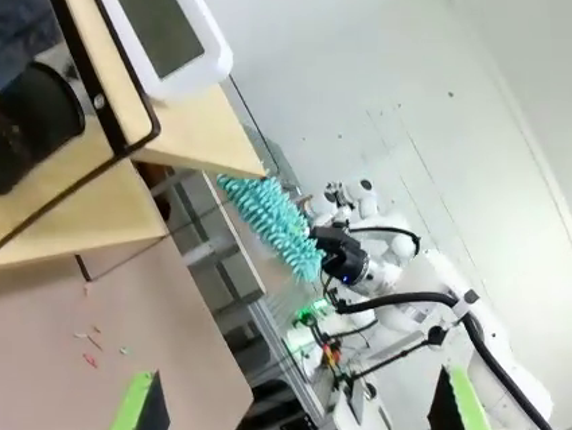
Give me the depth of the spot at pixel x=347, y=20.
131.5 in.

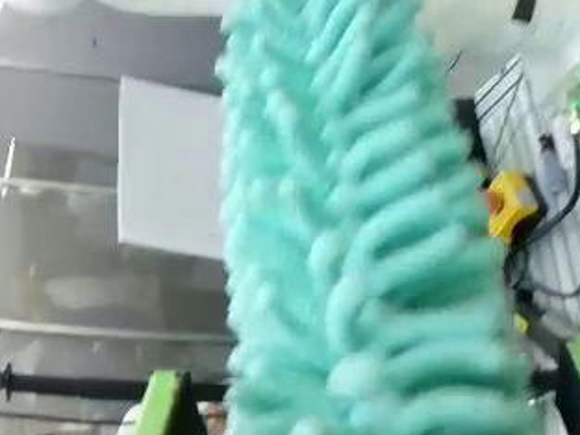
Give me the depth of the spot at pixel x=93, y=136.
116.6 in.

